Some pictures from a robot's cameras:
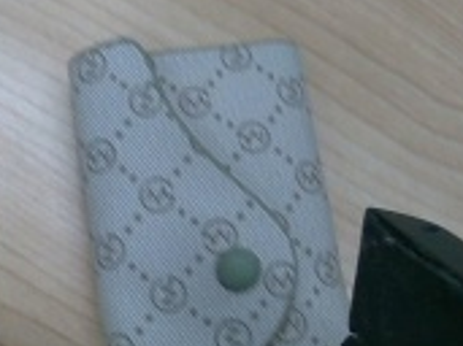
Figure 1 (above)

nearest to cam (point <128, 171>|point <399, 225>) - point <399, 225>
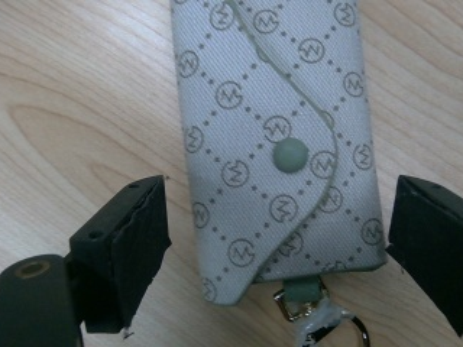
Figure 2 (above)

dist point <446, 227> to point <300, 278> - 2.0 inches
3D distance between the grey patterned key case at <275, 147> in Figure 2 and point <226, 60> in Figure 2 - 1.2 inches
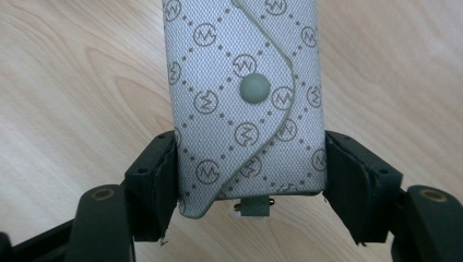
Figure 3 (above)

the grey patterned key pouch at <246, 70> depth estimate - 3.2 inches
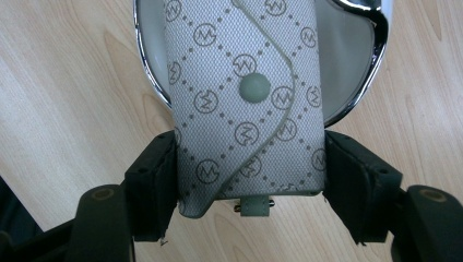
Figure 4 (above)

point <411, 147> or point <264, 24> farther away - point <411, 147>
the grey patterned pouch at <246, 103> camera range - 3.2 inches
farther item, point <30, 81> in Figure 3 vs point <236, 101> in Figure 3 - point <30, 81> in Figure 3
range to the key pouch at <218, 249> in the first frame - 5.6 inches
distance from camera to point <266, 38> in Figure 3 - 3.2 inches
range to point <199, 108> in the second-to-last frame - 3.2 inches
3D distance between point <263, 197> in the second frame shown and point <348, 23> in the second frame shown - 2.5 inches
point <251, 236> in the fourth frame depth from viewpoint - 9.1 inches
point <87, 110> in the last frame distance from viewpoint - 7.6 inches
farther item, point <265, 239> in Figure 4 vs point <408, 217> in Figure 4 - point <265, 239> in Figure 4
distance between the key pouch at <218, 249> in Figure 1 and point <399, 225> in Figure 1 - 2.2 inches
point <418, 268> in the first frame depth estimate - 3.4 inches
